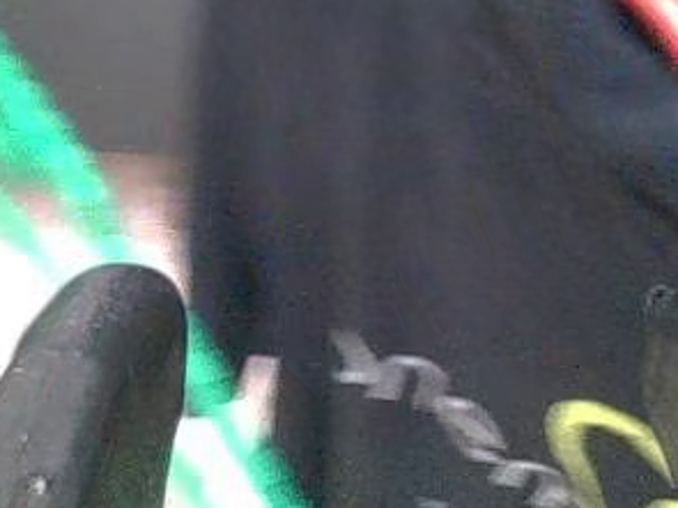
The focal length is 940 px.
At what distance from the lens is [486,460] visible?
28.3 cm

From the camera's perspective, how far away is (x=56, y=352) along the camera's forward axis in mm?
77

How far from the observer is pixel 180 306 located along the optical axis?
9.9 cm

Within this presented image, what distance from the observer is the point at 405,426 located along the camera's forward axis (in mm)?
299

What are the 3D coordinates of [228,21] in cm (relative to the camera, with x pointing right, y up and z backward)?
(-3.2, 6.9, -27.4)

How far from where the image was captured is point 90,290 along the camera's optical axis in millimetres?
90

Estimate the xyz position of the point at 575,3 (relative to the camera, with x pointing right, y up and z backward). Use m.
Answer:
(0.042, 0.044, -0.162)

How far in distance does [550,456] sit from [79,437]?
0.702 ft

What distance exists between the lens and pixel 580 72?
0.164 m

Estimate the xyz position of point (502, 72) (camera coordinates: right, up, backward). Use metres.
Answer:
(0.033, 0.037, -0.189)

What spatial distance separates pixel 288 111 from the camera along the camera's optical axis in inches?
10.83

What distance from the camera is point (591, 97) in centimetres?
16.4

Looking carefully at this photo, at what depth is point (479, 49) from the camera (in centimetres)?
19.4
